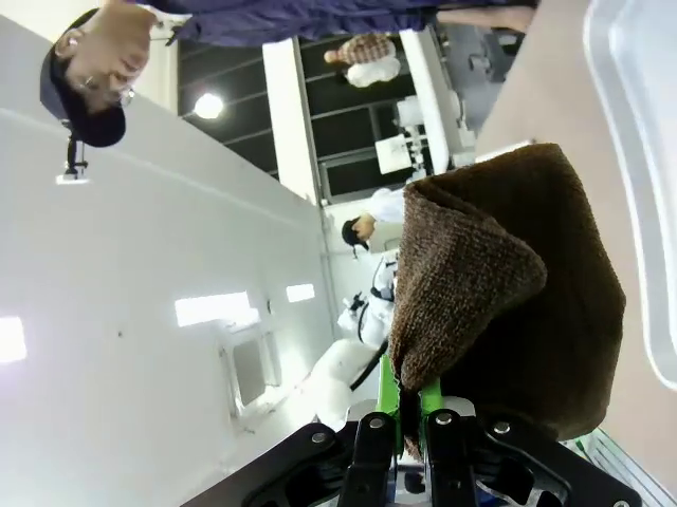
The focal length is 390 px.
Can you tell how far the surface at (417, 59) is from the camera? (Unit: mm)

About 1833 millimeters.

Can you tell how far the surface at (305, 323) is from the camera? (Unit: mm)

The surface at (305, 323) sits about 4625 millimeters away.

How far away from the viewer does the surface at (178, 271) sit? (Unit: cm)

Close to 242.6 centimeters.

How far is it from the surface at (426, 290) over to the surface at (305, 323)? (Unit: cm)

~457.8 centimeters

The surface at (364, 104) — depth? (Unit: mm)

It's roughly 5682 millimeters from the lens.

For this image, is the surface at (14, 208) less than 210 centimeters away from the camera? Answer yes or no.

Yes.

